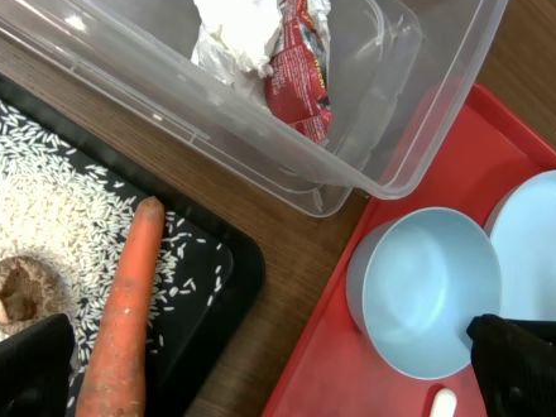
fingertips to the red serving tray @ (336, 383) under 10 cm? No.
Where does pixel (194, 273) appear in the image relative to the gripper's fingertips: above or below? Above.
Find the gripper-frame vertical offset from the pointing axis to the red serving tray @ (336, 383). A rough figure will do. 8 in down.
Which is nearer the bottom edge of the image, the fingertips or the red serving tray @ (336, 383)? The red serving tray @ (336, 383).
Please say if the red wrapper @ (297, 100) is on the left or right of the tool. Right.
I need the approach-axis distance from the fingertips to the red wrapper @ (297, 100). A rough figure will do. 7 in.
